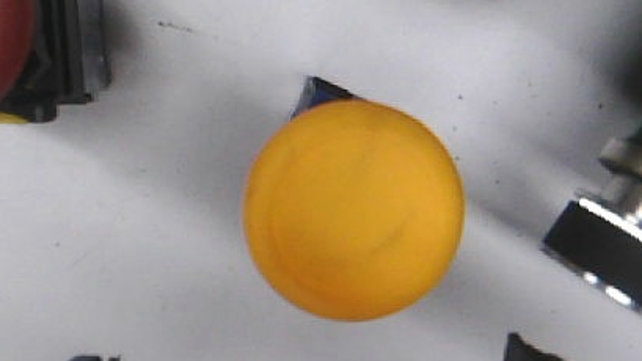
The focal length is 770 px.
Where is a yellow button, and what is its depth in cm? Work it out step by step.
Position in the image: (355, 203)
Endpoints: (249, 176), (458, 246)
Apparent size = √((458 − 249)² + (246 − 176)²) = 220 px
Actual size ≈ 3.7 cm
Depth = focal length × actual size ÷ apparent size = 770 × 3.7 ÷ 220 = 12.9 cm
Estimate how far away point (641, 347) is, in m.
0.216
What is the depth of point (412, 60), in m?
0.198
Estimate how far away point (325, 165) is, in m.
0.127
